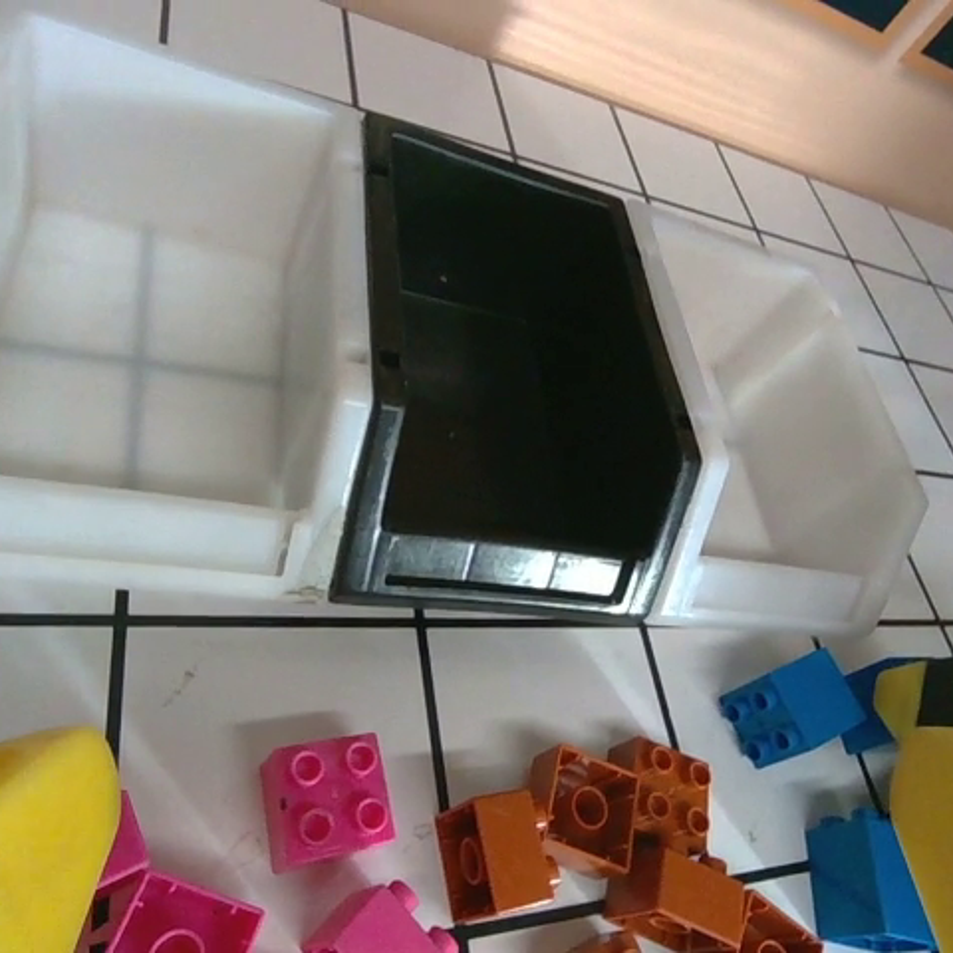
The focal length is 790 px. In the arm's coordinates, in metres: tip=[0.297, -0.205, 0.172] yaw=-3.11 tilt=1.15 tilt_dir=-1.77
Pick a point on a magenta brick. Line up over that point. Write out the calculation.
Magenta brick: pixel (324, 789)
Where the gripper would land: (248, 911)
Error right in the picture ≈ 0.017 m
Error up in the picture ≈ 0.032 m
Picture right, in the arm's axes = (cos(yaw), sin(yaw)) = (cos(-3.11), sin(-3.11)) = (-1.000, -0.032)
Picture up, in the arm's axes = (-sin(yaw), cos(yaw)) = (0.032, -1.000)
Move = error right × picture right + error up × picture up = 0.017 × (-1.000, -0.032) + 0.032 × (0.032, -1.000) = (-0.016, -0.033) m
New position = tip + move = (0.297, -0.205) + (-0.016, -0.033) = (0.281, -0.238) m
Length of the move = √((-0.016)² + (-0.033)²) = 0.037 m
Lined up to begin with (within 0.02 m)? 0.037 ≥ 0.02, so no
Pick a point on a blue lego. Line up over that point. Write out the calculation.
Blue lego: pixel (801, 705)
Where the gripper would land: (248, 911)
Error right in the picture ≈ 0.195 m
Error up in the picture ≈ 0.080 m
Picture right, in the arm's axes = (cos(yaw), sin(yaw)) = (cos(-3.11), sin(-3.11)) = (-1.000, -0.032)
Picture up, in the arm's axes = (-sin(yaw), cos(yaw)) = (0.032, -1.000)
Move = error right × picture right + error up × picture up = 0.195 × (-1.000, -0.032) + 0.080 × (0.032, -1.000) = (-0.192, -0.086) m
New position = tip + move = (0.297, -0.205) + (-0.192, -0.086) = (0.105, -0.291) m
Length of the move = √((-0.192)² + (-0.086)²) = 0.210 m
Lined up to begin with (within 0.02 m)? 0.210 ≥ 0.02, so no
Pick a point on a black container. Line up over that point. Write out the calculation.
Black container: pixel (531, 461)
Where the gripper would land: (248, 911)
Error right in the picture ≈ 0.095 m
Error up in the picture ≈ 0.183 m
Picture right, in the arm's axes = (cos(yaw), sin(yaw)) = (cos(-3.11), sin(-3.11)) = (-1.000, -0.032)
Picture up, in the arm's axes = (-sin(yaw), cos(yaw)) = (0.032, -1.000)
Move = error right × picture right + error up × picture up = 0.095 × (-1.000, -0.032) + 0.183 × (0.032, -1.000) = (-0.089, -0.186) m
New position = tip + move = (0.297, -0.205) + (-0.089, -0.186) = (0.208, -0.391) m
Length of the move = √((-0.089)² + (-0.186)²) = 0.206 m
Lined up to begin with (within 0.02 m)? 0.206 ≥ 0.02, so no
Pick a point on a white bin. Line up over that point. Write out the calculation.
White bin: pixel (118, 382)
Where the gripper would land: (248, 911)
Error right in the picture ≈ -0.072 m
Error up in the picture ≈ 0.166 m
Picture right, in the arm's axes = (cos(yaw), sin(yaw)) = (cos(-3.11), sin(-3.11)) = (-1.000, -0.032)
Picture up, in the arm's axes = (-sin(yaw), cos(yaw)) = (0.032, -1.000)
Move = error right × picture right + error up × picture up = -0.072 × (-1.000, -0.032) + 0.166 × (0.032, -1.000) = (0.077, -0.164) m
New position = tip + move = (0.297, -0.205) + (0.077, -0.164) = (0.374, -0.369) m
Length of the move = √(0.077² + (-0.164)²) = 0.181 m
Lined up to begin with (within 0.02 m)? 0.181 ≥ 0.02, so no
